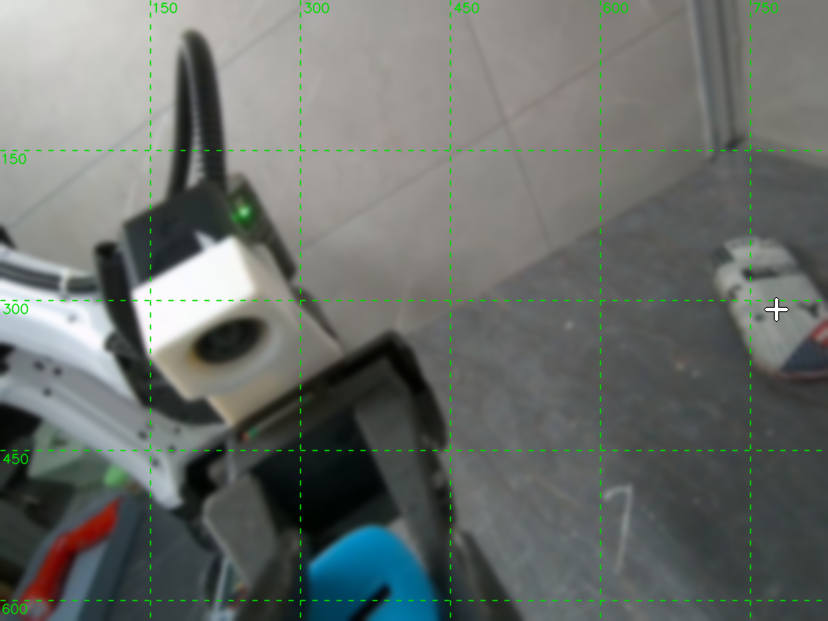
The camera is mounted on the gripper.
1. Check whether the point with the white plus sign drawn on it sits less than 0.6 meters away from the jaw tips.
yes
